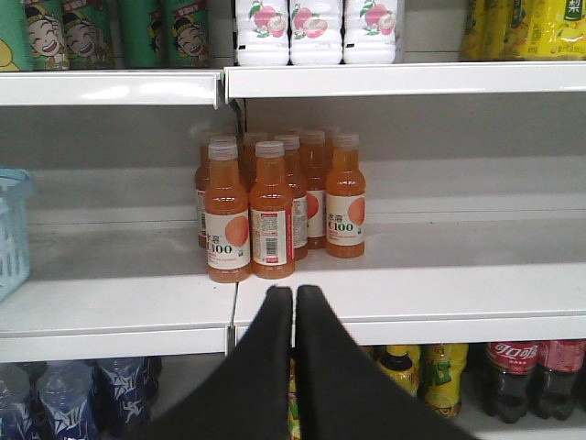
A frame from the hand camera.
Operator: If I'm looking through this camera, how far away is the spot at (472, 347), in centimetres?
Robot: 81.9
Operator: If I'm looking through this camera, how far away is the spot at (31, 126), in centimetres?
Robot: 80.0
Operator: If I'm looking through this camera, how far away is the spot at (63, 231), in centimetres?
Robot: 84.9
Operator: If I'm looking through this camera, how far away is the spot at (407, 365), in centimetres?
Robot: 66.3
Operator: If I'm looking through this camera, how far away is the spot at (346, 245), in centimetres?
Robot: 72.2
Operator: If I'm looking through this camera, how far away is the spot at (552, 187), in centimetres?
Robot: 87.6
